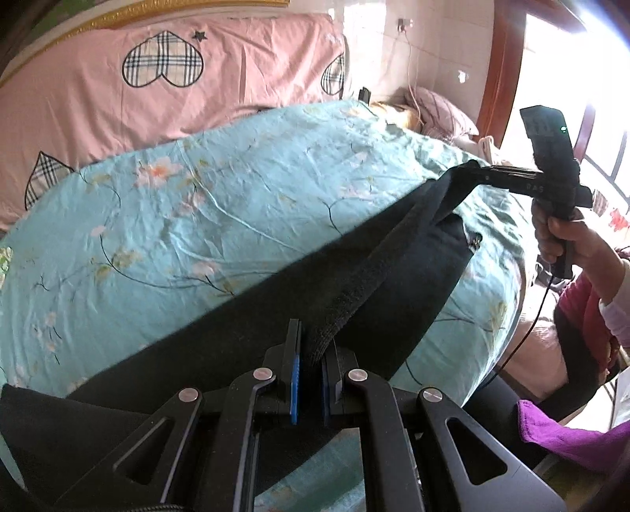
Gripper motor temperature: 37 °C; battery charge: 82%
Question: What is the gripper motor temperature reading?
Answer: The gripper motor temperature is 37 °C.

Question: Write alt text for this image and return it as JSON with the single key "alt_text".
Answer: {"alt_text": "Black gripper jaws in front of a dark cloth stretched over a bed, with a person's hand holding another handheld device at right."}

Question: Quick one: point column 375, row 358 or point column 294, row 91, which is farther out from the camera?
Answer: point column 294, row 91

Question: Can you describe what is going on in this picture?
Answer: Black gripper jaws at the bottom of the view are close to a length of dark fabric stretched over a bed. On the right, a person's hand holds another black handheld device whose end meets the far end of the fabric. Bright light comes in through a window behind them.

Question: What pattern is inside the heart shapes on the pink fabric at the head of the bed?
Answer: The hearts have a plaid pattern of dark lines on a pale background.

